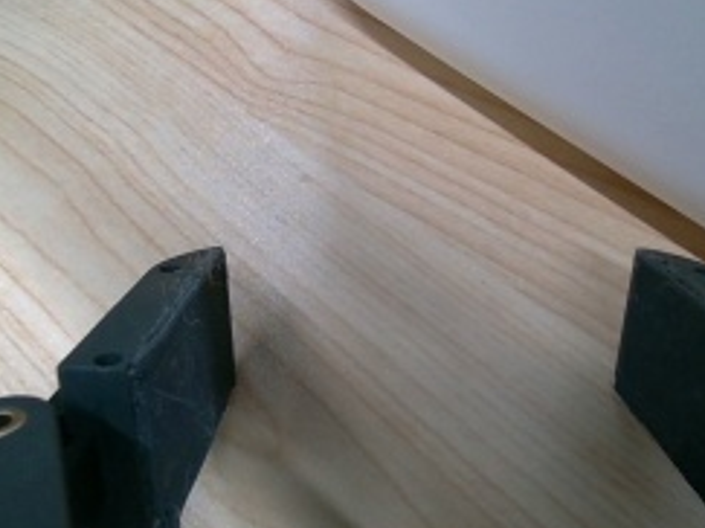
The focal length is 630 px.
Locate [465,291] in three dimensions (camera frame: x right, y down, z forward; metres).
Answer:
(0.020, 0.005, 0.112)

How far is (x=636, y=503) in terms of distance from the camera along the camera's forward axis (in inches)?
3.69

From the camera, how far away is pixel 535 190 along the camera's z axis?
123mm

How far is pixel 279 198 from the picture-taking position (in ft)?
0.404

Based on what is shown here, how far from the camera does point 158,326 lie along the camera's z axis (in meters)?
0.072

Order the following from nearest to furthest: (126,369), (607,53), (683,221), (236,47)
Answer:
(126,369) → (607,53) → (683,221) → (236,47)

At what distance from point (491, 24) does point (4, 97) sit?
0.103 metres

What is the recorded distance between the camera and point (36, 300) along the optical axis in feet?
0.374

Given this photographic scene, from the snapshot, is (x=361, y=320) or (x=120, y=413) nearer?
(x=120, y=413)

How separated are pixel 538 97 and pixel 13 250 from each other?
0.100 meters

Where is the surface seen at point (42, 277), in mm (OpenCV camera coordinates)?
(-56, 2, 116)

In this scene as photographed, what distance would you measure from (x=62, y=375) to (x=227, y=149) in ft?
0.241

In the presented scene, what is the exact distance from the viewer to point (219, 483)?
0.097m

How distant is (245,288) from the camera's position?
0.373 feet

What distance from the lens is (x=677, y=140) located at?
0.316 ft

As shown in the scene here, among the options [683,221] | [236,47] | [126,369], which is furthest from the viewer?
[236,47]

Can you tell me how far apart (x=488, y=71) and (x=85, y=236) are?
0.081 metres

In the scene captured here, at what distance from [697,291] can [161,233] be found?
0.090 metres

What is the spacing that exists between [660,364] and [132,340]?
0.213 feet

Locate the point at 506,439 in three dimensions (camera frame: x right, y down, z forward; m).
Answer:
(0.025, 0.028, 0.099)

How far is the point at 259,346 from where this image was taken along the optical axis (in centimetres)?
10.8

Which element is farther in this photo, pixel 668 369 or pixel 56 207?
pixel 56 207
